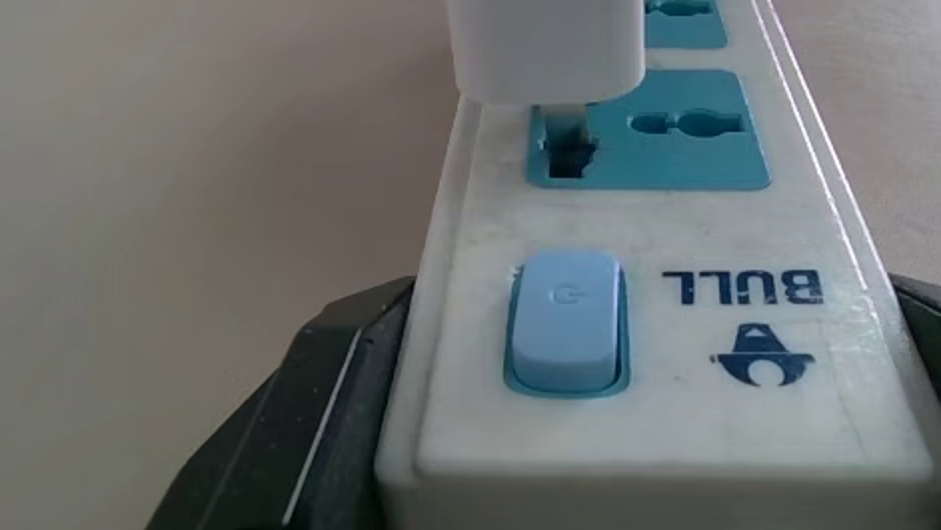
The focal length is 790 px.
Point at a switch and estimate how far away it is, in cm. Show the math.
Position in the image: (566, 291)
Endpoints: (512, 322), (618, 322)
Apparent size = 618 - 512 = 106 px
Actual size ≈ 1.1 cm
Distance = focal length · actual size / apparent size = 790 · 1.1 / 106 = 8.2 cm
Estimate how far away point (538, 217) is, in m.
0.099
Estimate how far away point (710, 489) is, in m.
0.073
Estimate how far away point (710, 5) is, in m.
0.151
